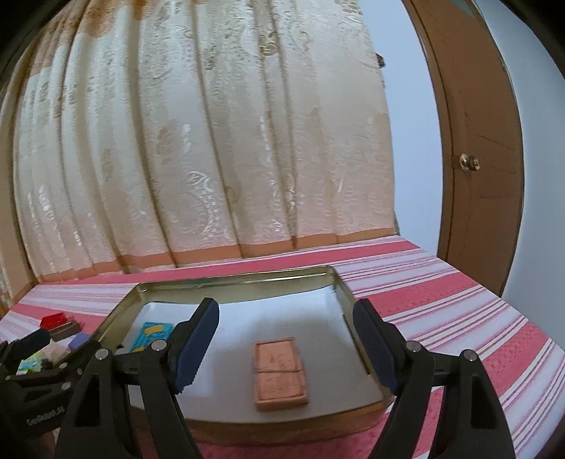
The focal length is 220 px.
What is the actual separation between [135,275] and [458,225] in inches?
39.16

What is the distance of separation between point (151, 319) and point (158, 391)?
260 mm

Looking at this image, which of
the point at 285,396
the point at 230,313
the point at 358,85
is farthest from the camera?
the point at 358,85

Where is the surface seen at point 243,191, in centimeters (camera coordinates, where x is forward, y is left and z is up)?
(41.6, 8.2, 10.4)

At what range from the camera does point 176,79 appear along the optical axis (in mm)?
287

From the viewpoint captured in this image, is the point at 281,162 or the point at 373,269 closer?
the point at 373,269

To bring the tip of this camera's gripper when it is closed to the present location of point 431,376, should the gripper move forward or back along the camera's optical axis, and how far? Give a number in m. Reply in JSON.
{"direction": "back", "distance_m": 0.079}

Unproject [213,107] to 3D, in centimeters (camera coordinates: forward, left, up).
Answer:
(35.9, 14.5, 27.7)

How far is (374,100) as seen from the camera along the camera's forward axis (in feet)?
1.16

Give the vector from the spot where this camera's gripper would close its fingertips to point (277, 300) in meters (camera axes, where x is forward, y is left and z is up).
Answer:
(0.155, 0.012, -0.040)

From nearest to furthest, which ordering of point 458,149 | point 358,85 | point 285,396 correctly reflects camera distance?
point 285,396
point 358,85
point 458,149

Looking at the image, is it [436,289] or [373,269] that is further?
[373,269]

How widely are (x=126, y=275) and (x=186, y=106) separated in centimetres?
39.5

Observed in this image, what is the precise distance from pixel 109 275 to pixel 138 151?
31.2cm

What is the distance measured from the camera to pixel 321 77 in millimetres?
327

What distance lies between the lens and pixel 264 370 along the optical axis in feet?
0.54

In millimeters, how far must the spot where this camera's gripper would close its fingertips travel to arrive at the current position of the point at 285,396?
82

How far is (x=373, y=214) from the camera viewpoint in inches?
18.52

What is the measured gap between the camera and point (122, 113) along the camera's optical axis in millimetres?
285

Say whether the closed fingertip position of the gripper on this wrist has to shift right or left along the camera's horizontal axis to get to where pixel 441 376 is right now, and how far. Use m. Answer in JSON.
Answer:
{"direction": "right", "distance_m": 0.057}

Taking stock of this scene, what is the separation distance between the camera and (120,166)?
0.33m

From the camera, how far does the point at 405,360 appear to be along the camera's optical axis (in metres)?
0.06

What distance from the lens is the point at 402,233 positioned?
573 millimetres

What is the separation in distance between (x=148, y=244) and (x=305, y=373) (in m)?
0.41

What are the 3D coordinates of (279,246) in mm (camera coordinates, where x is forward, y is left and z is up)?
(461, 13, -6)

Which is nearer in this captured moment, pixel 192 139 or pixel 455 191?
pixel 192 139

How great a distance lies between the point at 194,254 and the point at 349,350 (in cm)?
37.0
